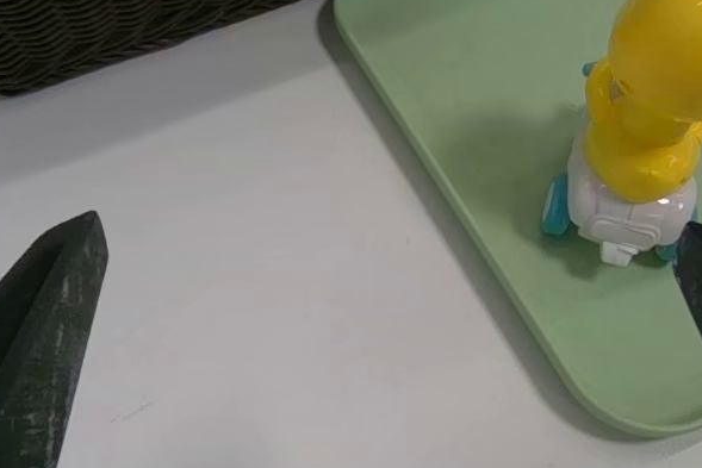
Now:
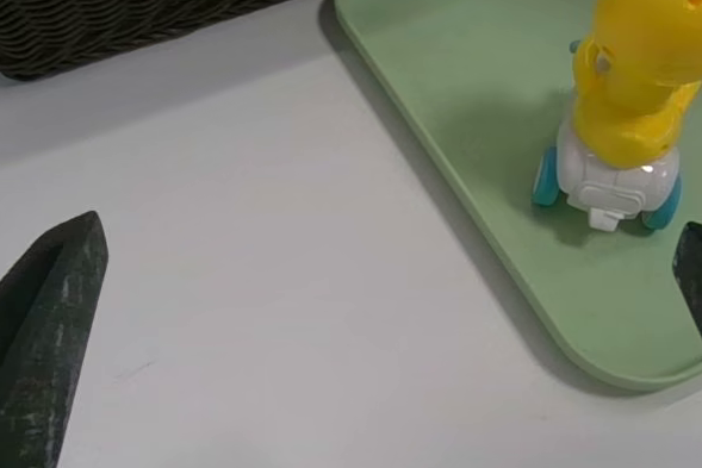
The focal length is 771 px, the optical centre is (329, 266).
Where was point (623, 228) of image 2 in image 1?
[637, 261]
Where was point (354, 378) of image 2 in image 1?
[355, 421]
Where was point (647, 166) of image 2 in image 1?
[663, 199]
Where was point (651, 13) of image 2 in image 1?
[673, 50]
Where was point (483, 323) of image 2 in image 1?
[489, 362]
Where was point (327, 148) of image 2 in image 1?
[326, 169]
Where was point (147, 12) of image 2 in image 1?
[136, 23]
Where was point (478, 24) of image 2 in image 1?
[484, 33]
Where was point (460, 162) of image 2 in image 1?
[465, 186]
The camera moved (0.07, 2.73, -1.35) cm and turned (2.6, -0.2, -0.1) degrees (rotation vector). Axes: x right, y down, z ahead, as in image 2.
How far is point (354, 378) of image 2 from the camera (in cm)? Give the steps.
Same point in image 1: (355, 421)
Lens distortion: small
Without the rotation = (355, 421) rotated by (-2.6, 0.2, 0.1) degrees = (358, 458)
Parallax in y = 458 − 378 = 80 px
Pixels from centre = 458 − 266 = 192 px
Depth = (focal length × move down − pixels from centre × move ahead) ÷ parallax = (771 × 2.73 − 192 × (-1.35)) ÷ 80 = (2104.83 − (-259.2)) ÷ 80 = 2364.03 ÷ 80 = 29.6 cm
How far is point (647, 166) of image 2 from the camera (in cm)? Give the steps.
Same point in image 1: (663, 199)
Lens distortion: small
Without the rotation = (663, 199) rotated by (-2.6, 0.2, 0.1) degrees = (665, 235)
Parallax in y = 235 − 166 = 69 px
Pixels from centre = 235 − 266 = -31 px
Depth = (focal length × move down − pixels from centre × move ahead) ÷ parallax = (771 × 2.73 − (-31) × (-1.35)) ÷ 69 = (2104.83 − 41.85) ÷ 69 = 2062.98 ÷ 69 = 29.9 cm
